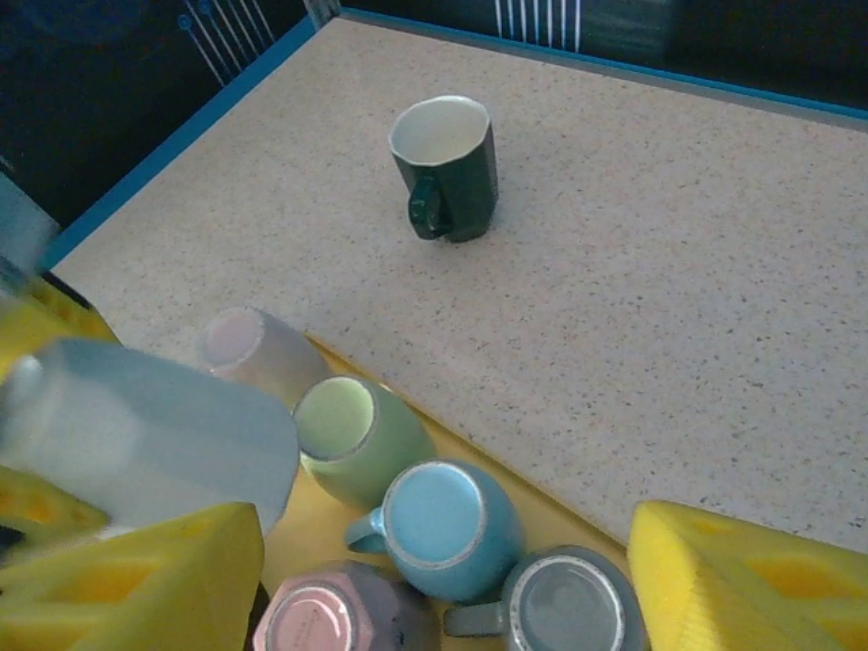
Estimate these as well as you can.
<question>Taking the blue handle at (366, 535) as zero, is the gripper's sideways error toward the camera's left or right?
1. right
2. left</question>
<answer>1.</answer>
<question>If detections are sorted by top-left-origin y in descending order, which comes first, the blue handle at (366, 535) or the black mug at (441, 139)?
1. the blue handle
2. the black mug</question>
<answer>1.</answer>
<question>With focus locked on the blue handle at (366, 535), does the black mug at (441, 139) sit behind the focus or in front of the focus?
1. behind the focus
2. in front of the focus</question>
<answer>1.</answer>
